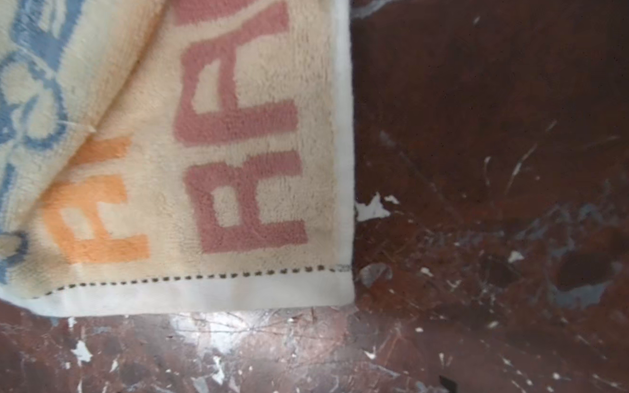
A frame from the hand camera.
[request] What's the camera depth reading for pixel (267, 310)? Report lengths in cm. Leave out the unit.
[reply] 12.6
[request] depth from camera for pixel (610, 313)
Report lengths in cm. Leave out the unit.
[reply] 12.2
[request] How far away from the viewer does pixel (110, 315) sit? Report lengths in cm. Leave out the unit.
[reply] 12.9
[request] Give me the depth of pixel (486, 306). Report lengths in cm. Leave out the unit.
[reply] 12.3
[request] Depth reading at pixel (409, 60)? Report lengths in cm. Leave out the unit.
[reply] 11.4
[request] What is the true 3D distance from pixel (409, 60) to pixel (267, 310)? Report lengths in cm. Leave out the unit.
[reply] 9.9
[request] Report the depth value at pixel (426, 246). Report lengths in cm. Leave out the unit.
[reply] 12.1
